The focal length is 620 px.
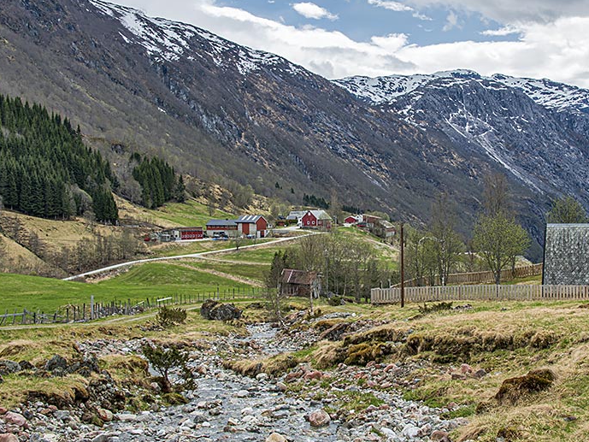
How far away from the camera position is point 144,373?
93.3 ft

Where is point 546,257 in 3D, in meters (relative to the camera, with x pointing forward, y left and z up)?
(57.89, -24.61, -3.64)

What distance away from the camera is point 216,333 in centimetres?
5208

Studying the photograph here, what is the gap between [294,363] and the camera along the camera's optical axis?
32108 millimetres

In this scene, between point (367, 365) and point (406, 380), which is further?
point (367, 365)

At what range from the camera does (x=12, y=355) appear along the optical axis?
28.3 m

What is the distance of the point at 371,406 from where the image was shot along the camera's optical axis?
21264 mm

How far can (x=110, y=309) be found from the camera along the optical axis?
64263mm

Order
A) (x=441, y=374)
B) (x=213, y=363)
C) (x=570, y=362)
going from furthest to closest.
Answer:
(x=213, y=363) > (x=441, y=374) > (x=570, y=362)

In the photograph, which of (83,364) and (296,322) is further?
(296,322)

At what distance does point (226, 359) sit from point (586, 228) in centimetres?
3843

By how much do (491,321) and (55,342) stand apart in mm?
23269

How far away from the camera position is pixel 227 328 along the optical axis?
55.9 metres

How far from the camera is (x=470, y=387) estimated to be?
21.0 metres

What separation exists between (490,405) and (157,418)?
11.4m

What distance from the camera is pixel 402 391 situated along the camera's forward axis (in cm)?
2305

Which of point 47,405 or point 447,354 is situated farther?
point 447,354

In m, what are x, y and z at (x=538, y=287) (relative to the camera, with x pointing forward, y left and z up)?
(50.02, -20.49, -5.66)

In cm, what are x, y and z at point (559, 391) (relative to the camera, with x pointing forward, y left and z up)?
(1737, -774, -502)

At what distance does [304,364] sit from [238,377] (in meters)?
3.41

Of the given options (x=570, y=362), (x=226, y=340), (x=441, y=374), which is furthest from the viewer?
(x=226, y=340)

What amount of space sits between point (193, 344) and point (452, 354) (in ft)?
69.8

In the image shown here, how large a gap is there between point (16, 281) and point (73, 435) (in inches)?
2566
